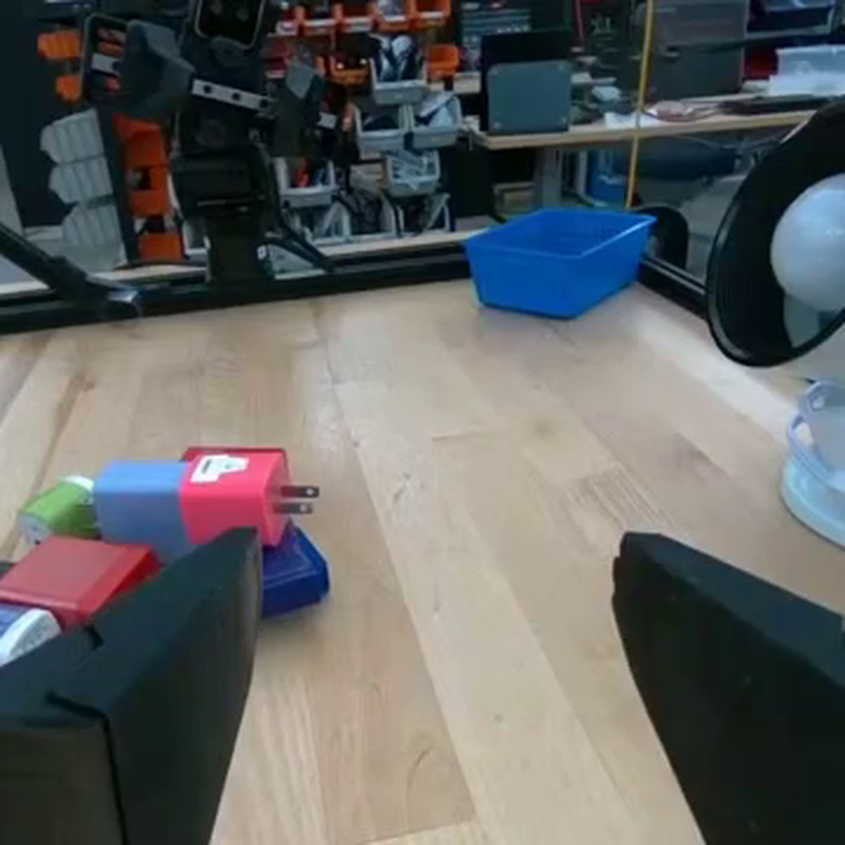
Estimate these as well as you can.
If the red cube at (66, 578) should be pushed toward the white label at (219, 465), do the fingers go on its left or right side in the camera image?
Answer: Left.
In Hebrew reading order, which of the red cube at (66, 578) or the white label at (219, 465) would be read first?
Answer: The white label.
